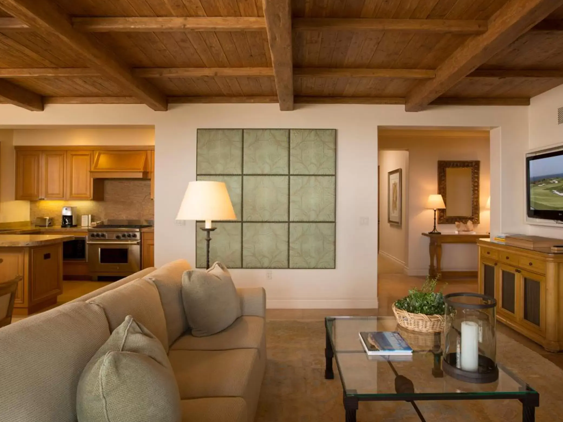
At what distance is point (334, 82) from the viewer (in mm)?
4111

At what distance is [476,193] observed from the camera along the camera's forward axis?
21.5 feet

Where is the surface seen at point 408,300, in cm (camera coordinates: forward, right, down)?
(234, 77, 54)

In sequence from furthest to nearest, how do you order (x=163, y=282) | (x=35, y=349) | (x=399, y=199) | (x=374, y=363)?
1. (x=399, y=199)
2. (x=163, y=282)
3. (x=374, y=363)
4. (x=35, y=349)

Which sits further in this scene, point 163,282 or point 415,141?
point 415,141

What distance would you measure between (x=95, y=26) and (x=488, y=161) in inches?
245

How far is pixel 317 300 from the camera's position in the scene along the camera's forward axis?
15.6 ft

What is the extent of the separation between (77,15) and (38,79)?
5.88 ft

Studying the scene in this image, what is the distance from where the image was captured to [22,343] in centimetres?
120

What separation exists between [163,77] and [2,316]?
8.32 feet

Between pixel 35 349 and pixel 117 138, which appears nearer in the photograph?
pixel 35 349

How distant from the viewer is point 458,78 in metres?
3.34

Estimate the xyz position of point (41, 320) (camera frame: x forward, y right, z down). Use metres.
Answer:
(1.37, -0.80, 0.37)

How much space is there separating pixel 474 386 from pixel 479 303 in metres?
1.64

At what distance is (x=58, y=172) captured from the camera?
6.64 metres

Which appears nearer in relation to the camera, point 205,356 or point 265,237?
point 205,356

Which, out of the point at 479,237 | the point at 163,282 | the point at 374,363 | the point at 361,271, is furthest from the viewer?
the point at 479,237

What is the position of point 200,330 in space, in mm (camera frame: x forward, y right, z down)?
(2451, -489, 733)

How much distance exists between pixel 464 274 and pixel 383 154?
3.59 m

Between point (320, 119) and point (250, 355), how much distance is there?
3.33 m

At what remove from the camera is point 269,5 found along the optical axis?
2202 millimetres

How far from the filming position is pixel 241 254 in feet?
15.9

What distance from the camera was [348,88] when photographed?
169 inches
